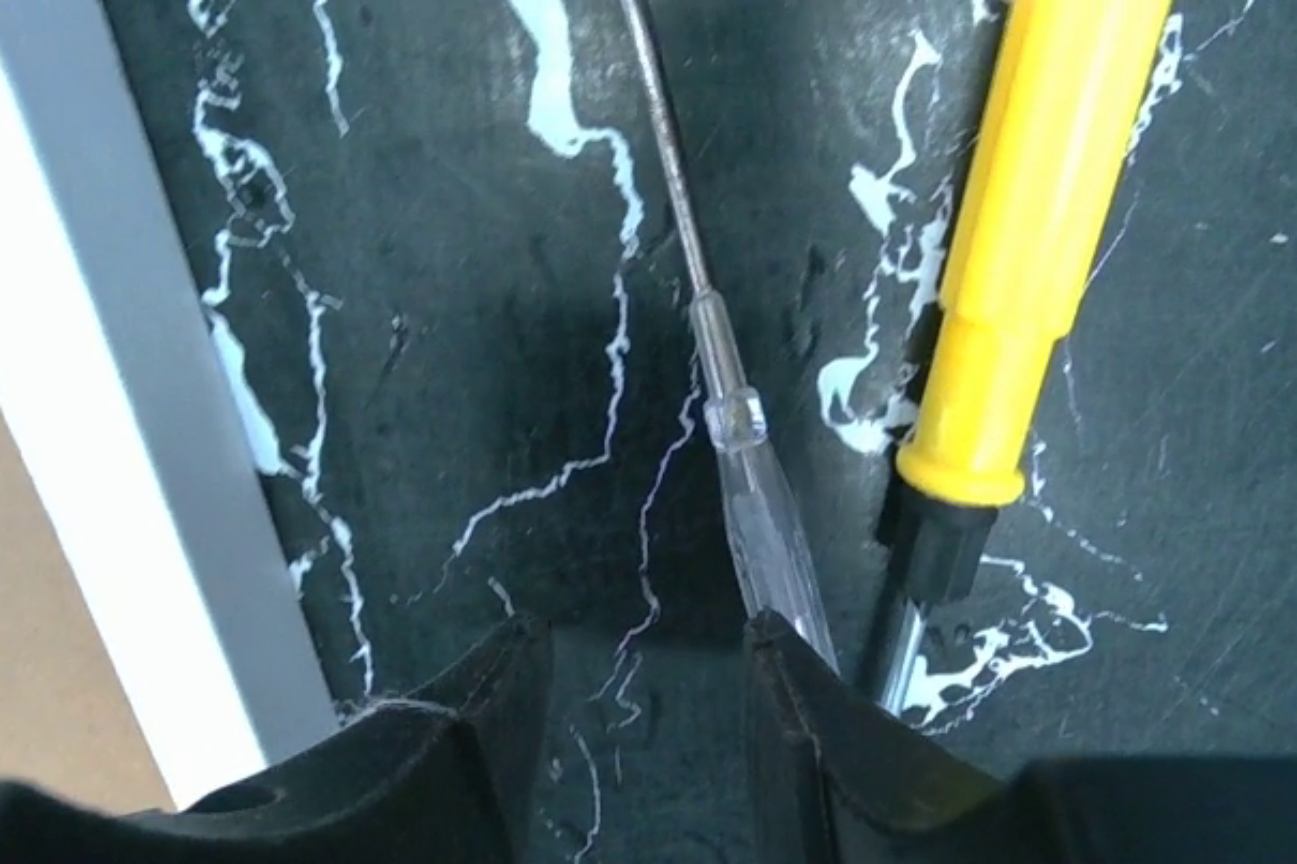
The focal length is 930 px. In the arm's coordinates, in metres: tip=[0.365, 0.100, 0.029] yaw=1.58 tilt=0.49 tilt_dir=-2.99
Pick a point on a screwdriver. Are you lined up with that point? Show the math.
Screwdriver: at (766, 541)
Going straight down, the gripper lands at: (650, 587)
Offset right in the picture ≈ 0.020 m
Offset up in the picture ≈ 0.012 m
Picture right, in the arm's axes = (cos(yaw), sin(yaw)) = (cos(1.58), sin(1.58)) = (-0.009, 1.000)
Picture up, in the arm's axes = (-sin(yaw), cos(yaw)) = (-1.000, -0.009)
Move = offset right × picture right + offset up × picture up = 0.020 × (-0.009, 1.000) + 0.012 × (-1.000, -0.009) = (-0.012, 0.020) m
New position = tip + move = (0.365, 0.100) + (-0.012, 0.020) = (0.353, 0.120) m
Length of the move = √((-0.012)² + 0.020²) = 0.023 m
Lined up (within 0.02 m)? 0.023 ≥ 0.02, so no
